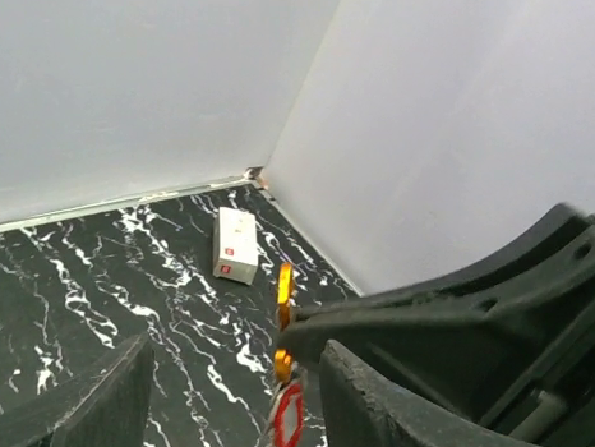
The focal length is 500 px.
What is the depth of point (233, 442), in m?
0.519
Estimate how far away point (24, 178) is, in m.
0.618
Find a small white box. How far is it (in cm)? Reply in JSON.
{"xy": [236, 227], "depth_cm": 70.9}
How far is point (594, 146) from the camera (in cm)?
52.2
